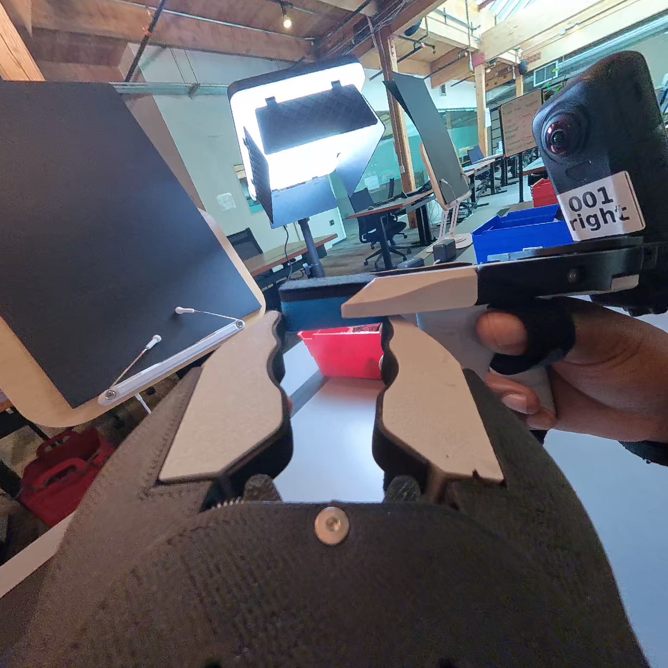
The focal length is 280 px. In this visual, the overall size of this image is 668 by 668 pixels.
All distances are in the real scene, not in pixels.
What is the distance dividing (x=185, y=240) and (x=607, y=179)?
506 millimetres

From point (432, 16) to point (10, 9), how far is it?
223.63 inches

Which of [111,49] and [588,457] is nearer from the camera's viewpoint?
[588,457]

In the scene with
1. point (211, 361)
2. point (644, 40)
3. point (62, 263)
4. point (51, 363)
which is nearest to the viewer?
point (211, 361)

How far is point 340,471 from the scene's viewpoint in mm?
348

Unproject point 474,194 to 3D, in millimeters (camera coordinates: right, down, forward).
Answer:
(2493, -2468, 4964)

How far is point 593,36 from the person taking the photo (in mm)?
4518

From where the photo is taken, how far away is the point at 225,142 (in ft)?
14.835

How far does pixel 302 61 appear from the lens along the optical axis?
4.692m

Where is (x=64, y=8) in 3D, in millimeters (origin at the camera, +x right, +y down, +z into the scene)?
(-2605, -3139, 2705)

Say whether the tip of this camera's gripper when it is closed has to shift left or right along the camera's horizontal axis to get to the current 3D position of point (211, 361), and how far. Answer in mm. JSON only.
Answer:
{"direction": "left", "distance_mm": 41}

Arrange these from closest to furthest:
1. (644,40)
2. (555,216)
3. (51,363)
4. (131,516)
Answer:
(131,516)
(51,363)
(555,216)
(644,40)

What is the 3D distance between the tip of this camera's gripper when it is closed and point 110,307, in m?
0.392

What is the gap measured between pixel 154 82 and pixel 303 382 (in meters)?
4.984

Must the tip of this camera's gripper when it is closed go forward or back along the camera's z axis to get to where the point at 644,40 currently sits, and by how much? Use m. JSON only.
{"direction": "forward", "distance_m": 4.104}

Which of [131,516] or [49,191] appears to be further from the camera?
[49,191]

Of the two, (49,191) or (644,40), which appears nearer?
(49,191)

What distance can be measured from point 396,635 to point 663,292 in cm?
20.0

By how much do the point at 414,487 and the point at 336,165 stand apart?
2.362 feet

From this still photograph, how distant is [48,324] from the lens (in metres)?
0.348

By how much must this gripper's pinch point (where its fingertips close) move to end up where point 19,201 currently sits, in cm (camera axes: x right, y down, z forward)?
(-40.8, -16.2, 21.9)

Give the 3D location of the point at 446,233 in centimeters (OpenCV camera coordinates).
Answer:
(48.5, -43.1, 120.9)

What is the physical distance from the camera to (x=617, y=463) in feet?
0.873

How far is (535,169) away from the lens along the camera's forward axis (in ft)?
6.965

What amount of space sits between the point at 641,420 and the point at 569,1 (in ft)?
24.027

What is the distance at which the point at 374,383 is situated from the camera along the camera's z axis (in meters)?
0.482

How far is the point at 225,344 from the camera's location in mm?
101
